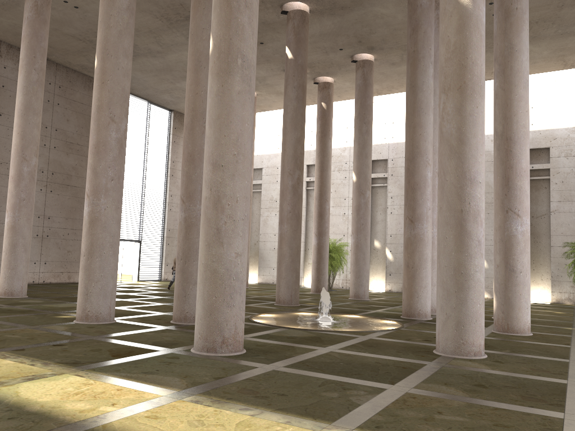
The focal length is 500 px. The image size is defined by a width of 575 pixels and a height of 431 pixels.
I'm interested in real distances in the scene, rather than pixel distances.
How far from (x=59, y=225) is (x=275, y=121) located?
47.4 ft

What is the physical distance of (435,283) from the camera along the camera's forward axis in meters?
15.6

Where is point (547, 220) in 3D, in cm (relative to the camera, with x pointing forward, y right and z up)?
(2368, 1235, -23)

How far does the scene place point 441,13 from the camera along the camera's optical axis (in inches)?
360

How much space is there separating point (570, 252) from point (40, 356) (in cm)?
2069

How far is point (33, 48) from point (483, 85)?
1447 cm

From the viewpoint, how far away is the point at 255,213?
32.1 metres

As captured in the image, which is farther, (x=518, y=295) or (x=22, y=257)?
(x=22, y=257)

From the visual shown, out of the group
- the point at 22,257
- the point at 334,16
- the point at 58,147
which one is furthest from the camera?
the point at 58,147

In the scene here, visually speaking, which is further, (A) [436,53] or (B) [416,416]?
(A) [436,53]

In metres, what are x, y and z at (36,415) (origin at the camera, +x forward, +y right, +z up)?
(4.57, -2.31, -1.83)

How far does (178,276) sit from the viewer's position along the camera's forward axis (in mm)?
11276

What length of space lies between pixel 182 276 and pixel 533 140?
1991cm

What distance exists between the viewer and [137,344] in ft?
27.3

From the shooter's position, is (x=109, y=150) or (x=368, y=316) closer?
(x=109, y=150)

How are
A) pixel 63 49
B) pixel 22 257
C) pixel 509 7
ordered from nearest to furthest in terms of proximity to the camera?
pixel 509 7
pixel 22 257
pixel 63 49

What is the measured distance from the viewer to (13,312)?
39.2 ft

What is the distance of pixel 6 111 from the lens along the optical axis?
21.7m

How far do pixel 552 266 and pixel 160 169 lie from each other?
71.6ft

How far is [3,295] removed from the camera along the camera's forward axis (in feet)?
51.5

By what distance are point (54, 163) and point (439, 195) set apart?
2032 centimetres

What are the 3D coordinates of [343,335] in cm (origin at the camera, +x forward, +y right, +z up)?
(1027, 116, -248)

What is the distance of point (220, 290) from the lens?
778 centimetres
